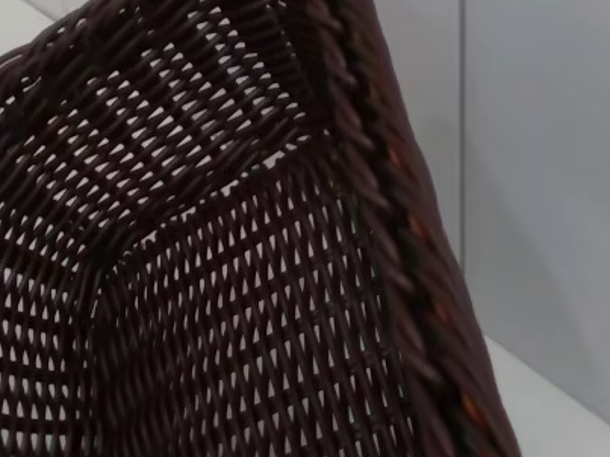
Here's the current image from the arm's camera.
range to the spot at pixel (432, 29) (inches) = 14
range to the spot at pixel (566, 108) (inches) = 13
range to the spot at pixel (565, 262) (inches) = 14
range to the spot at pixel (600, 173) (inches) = 13
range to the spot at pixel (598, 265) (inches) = 14
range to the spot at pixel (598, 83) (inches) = 12
